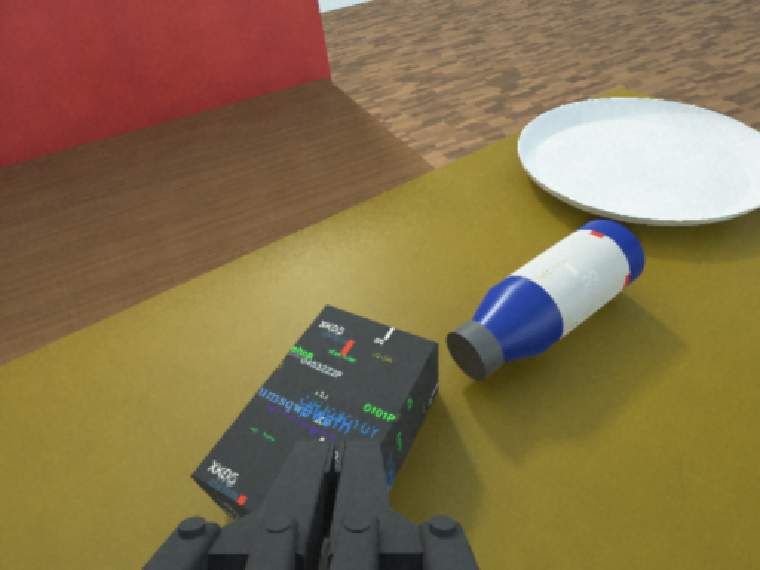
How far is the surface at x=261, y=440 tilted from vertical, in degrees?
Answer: 90
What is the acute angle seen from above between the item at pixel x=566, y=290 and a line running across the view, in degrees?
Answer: 36
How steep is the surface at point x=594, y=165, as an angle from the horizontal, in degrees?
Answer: 0
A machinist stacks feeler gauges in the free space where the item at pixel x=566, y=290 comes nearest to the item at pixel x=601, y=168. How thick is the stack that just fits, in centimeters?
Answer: 3.9
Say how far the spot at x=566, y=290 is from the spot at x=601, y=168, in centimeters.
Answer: 19.5
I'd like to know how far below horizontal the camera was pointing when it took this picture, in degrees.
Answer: 45
